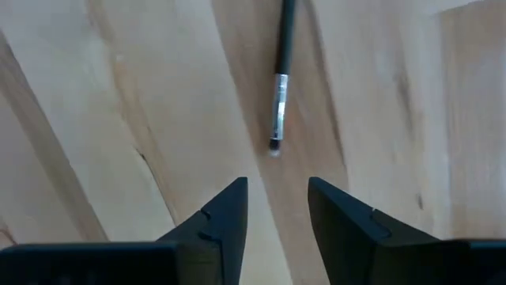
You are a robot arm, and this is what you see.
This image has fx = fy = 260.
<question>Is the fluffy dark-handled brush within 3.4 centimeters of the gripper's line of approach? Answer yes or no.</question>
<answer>no</answer>
